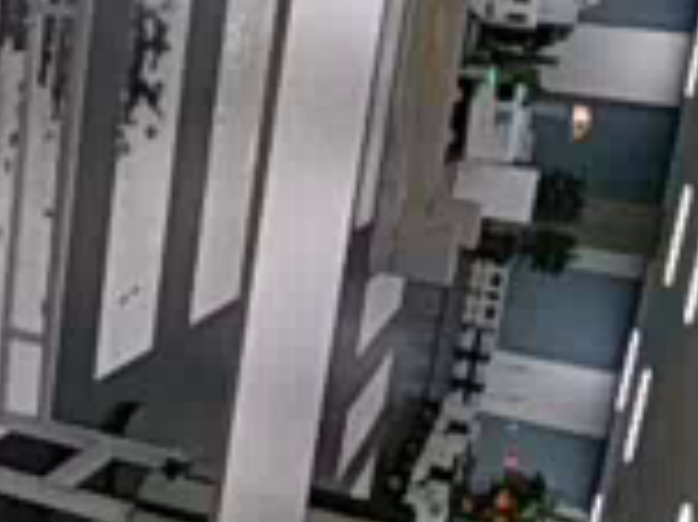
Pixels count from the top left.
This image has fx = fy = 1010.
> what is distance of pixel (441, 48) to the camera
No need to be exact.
704cm
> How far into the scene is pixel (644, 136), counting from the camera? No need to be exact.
1151cm
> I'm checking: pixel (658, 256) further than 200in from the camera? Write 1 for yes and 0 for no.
1
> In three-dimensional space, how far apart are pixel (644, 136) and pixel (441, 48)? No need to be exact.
514cm
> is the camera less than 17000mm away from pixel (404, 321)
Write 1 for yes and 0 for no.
1
